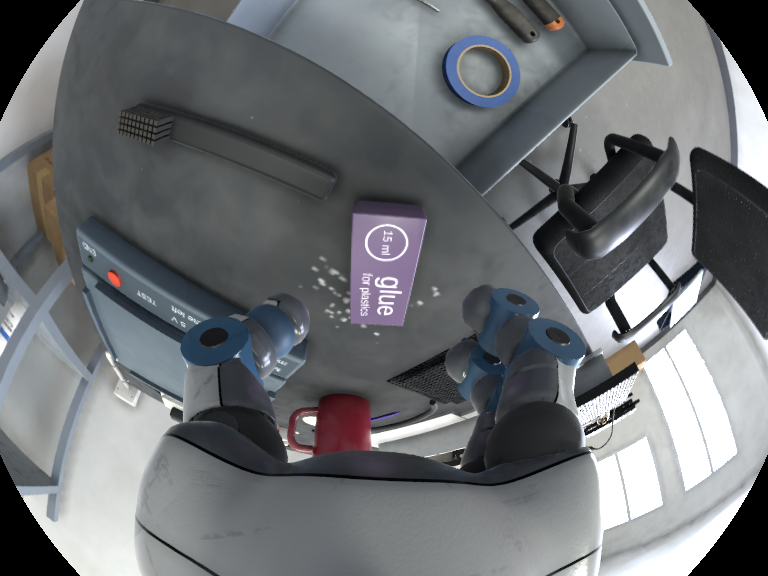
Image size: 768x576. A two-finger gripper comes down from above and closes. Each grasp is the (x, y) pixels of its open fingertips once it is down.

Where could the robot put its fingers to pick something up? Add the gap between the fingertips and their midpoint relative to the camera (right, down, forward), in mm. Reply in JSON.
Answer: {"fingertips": [[214, 168], [232, 106]], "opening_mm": 40, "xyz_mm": [-91, -84, 104]}

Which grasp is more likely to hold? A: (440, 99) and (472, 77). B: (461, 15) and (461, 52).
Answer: A

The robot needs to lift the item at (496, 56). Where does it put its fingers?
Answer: [[465, 31], [474, 56]]

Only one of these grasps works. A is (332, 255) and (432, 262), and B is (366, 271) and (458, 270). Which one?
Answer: A

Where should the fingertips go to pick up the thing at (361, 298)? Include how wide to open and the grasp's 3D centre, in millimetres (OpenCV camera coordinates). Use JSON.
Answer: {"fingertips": [[336, 262], [427, 268]], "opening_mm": 62, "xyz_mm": [-1, -15, 167]}

